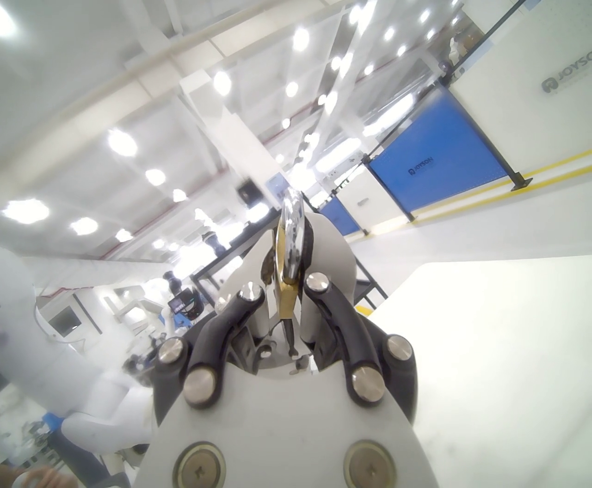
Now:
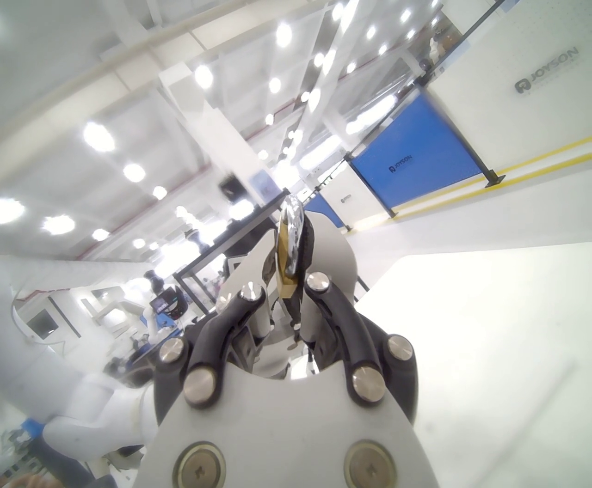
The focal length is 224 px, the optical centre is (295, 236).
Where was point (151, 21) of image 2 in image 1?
[172, 30]
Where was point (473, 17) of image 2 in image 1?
[495, 15]
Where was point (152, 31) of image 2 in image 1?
[174, 39]
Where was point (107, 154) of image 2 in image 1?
[130, 159]
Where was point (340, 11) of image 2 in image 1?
[357, 14]
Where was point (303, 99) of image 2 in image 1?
[320, 102]
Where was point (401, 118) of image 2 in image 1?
[421, 119]
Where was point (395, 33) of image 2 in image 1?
[414, 34]
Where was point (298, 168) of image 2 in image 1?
[314, 171]
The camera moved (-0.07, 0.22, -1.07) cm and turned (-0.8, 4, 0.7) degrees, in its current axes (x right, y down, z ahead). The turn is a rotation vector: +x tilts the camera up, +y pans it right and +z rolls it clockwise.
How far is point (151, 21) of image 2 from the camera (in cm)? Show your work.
Same point in image 1: (172, 30)
Lens distortion: too large to triangulate
Depth: about 259.3 cm
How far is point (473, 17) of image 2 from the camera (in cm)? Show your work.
Same point in image 1: (495, 15)
Lens distortion: too large to triangulate
Depth: about 369.5 cm
